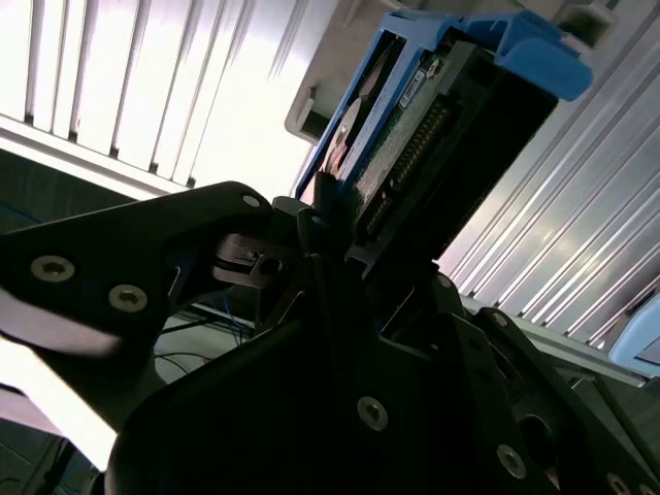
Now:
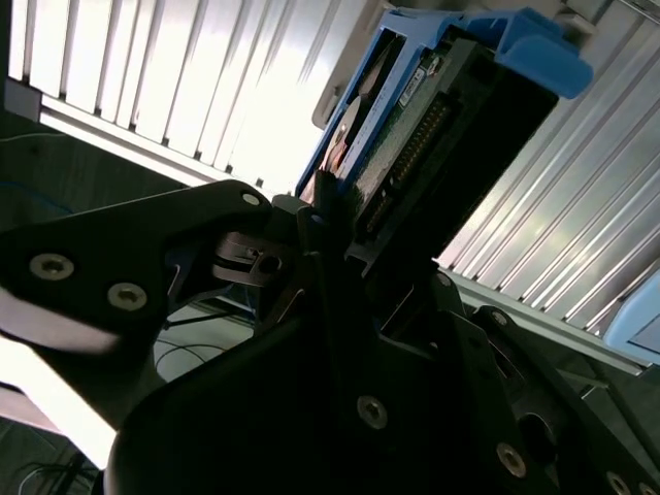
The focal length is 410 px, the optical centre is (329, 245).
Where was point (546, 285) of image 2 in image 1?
[547, 299]
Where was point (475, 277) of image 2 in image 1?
[472, 294]
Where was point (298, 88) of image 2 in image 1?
[268, 88]
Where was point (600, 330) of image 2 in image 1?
[605, 344]
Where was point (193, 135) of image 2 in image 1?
[147, 145]
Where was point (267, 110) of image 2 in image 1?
[232, 115]
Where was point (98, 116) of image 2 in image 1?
[30, 124]
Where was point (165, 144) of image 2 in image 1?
[114, 156]
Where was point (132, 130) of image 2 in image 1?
[73, 140]
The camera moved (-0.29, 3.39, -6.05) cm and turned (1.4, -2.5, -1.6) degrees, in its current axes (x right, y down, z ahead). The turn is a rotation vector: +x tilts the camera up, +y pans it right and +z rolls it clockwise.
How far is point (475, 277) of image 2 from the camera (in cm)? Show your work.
Same point in image 1: (472, 294)
Lens distortion: small
Corrected for the turn = (472, 294) rotated by (-1.4, 2.5, 1.6) degrees = (491, 309)
Parallax in y = 309 − 277 = 32 px
Pixels from centre = 309 − 245 = 64 px
Depth = (focal length × move down − pixels from centre × move ahead) / parallax = (410 × 3.39 − 64 × (-6.05)) / 32 = (1389.9 − (-387.2)) / 32 = 1777.1 / 32 = 55.5 cm
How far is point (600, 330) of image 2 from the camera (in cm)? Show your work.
Same point in image 1: (605, 344)
Lens distortion: small
Corrected for the turn = (605, 344) rotated by (-1.4, 2.5, 1.6) degrees = (631, 366)
Parallax in y = 366 − 330 = 36 px
Pixels from centre = 366 − 245 = 121 px
Depth = (focal length × move down − pixels from centre × move ahead) / parallax = (410 × 3.39 − 121 × (-6.05)) / 36 = (1389.9 − (-732.05)) / 36 = 2121.95 / 36 = 58.9 cm
